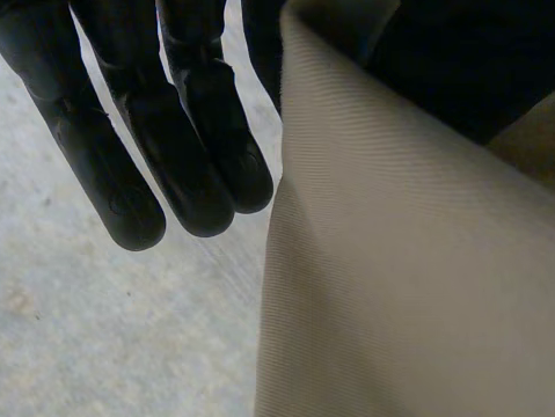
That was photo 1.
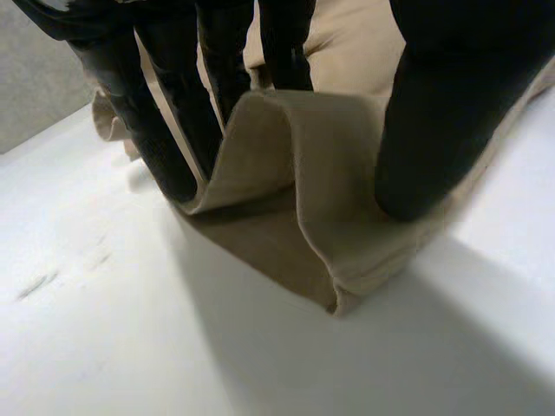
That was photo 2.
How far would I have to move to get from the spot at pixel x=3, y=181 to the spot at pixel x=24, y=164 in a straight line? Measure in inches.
Approx. 1.6 in
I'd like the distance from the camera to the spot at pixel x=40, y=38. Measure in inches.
Approx. 23.4 in
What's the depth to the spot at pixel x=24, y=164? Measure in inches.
Approx. 21.6 in
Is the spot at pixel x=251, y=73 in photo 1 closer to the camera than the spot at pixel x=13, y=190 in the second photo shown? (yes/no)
No
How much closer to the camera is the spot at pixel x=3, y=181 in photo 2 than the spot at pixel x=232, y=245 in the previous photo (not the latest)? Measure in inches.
6.5 in
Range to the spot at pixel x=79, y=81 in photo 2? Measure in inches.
Approx. 25.4 in
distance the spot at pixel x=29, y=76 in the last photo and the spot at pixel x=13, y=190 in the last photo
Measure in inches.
Approx. 10.5 in
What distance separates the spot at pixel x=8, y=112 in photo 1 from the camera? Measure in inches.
Approx. 24.6 in
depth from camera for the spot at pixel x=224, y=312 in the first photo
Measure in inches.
Approx. 26.3 in
